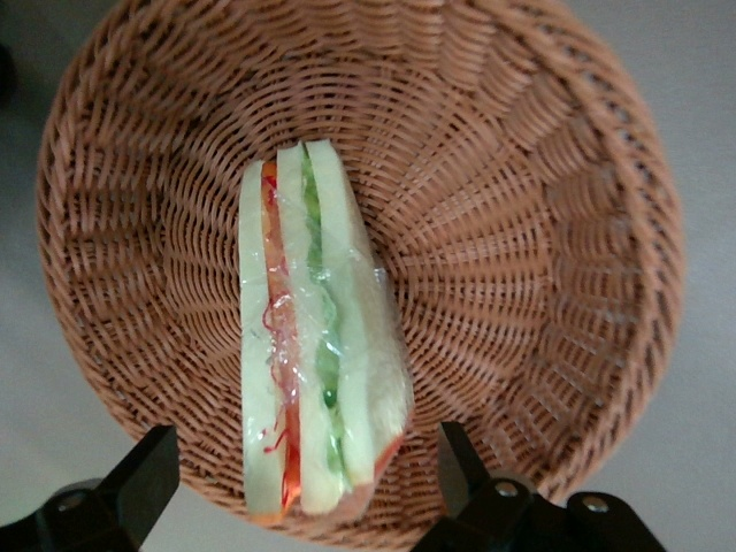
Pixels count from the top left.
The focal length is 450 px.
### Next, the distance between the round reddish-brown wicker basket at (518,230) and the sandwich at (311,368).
approximately 122 mm

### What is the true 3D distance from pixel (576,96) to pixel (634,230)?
approximately 56 mm

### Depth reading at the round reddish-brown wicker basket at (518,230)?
approximately 211 mm

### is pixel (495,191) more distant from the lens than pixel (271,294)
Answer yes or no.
yes

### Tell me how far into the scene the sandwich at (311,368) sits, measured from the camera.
approximately 147 mm

